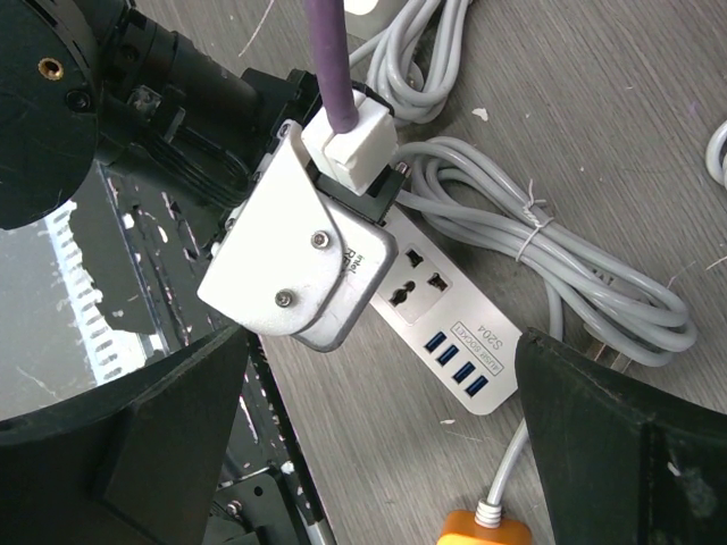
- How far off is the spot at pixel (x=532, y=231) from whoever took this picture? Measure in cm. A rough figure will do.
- 25 cm
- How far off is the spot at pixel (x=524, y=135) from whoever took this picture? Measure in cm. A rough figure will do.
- 28 cm
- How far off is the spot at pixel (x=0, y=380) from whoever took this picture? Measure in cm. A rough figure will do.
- 40 cm
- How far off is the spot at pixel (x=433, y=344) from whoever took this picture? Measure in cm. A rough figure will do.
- 26 cm
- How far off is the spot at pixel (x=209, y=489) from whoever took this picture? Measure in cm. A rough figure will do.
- 12 cm
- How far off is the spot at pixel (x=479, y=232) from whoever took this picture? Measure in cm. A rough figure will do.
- 27 cm
